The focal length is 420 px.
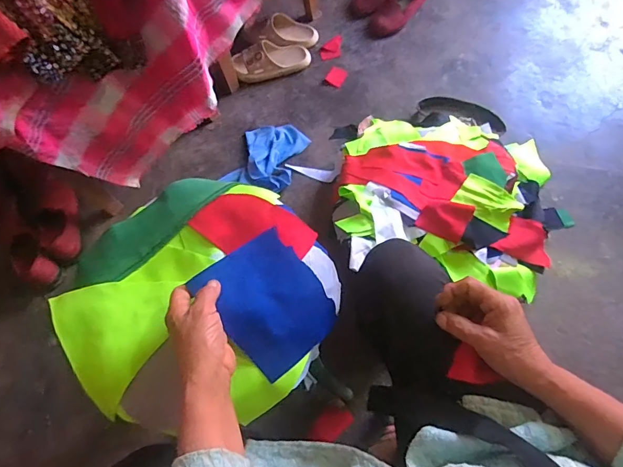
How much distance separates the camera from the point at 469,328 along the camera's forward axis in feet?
1.376

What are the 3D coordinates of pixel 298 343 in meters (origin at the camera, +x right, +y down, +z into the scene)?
(-0.015, 0.128, 0.500)

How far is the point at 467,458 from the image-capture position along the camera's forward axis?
0.390 metres

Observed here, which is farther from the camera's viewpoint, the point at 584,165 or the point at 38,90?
the point at 584,165

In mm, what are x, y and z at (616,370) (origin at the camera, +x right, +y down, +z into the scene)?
(626, 280, 840)

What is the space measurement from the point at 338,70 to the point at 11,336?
1008mm

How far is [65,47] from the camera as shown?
0.663 meters

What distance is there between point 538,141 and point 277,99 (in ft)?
2.288

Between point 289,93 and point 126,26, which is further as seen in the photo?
point 289,93

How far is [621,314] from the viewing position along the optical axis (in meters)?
0.867

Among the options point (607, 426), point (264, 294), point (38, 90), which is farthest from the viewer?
point (38, 90)

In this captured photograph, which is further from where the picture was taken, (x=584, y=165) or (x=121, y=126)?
(x=584, y=165)

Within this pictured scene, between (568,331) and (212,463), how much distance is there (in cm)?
80.3

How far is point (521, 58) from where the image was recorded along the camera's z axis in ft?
3.757

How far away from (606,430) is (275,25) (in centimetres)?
118.2

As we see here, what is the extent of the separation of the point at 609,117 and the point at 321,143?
752mm

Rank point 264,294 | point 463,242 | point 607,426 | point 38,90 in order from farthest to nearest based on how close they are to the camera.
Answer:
point 463,242
point 38,90
point 264,294
point 607,426

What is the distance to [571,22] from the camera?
3.857 feet

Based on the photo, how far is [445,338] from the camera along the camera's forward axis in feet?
1.466

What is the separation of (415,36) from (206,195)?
0.933 m

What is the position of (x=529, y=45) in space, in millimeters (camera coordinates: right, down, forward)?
(631, -544, 1156)

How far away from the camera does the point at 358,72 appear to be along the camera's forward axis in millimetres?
1145

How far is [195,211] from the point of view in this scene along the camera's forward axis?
1.810ft
